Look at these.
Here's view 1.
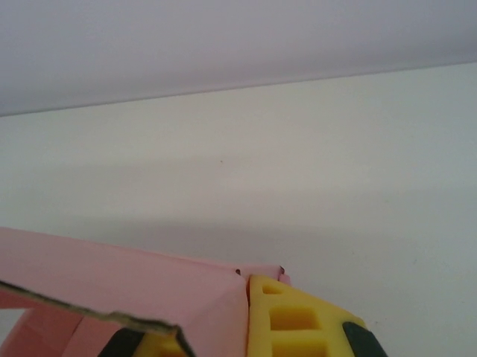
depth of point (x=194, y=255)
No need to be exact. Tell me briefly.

23 cm.

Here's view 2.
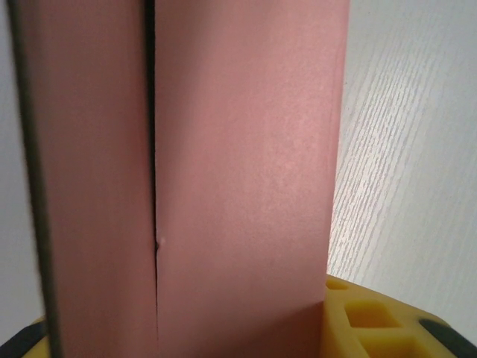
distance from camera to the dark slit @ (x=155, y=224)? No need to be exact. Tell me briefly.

It's roughly 6 cm from the lens.

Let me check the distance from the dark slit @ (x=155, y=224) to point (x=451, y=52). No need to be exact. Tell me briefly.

approx 18 cm

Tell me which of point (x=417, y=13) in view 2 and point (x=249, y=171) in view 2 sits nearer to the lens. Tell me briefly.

That would be point (x=249, y=171) in view 2.

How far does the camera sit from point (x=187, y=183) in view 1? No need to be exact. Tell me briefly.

Roughly 29 cm.

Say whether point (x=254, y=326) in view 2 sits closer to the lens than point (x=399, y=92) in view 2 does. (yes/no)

yes

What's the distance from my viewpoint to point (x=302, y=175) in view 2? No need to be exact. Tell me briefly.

The depth is 6 cm.

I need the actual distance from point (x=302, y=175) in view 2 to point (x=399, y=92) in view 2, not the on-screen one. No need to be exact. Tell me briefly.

The distance is about 13 cm.

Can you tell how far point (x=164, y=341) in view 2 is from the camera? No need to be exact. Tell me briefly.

Roughly 6 cm from the viewpoint.

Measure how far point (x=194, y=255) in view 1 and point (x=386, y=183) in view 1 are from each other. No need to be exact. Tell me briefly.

17 cm or so.

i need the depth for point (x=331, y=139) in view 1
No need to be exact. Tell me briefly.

Approximately 30 cm.

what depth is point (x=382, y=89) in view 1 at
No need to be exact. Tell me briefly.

Maybe 35 cm.

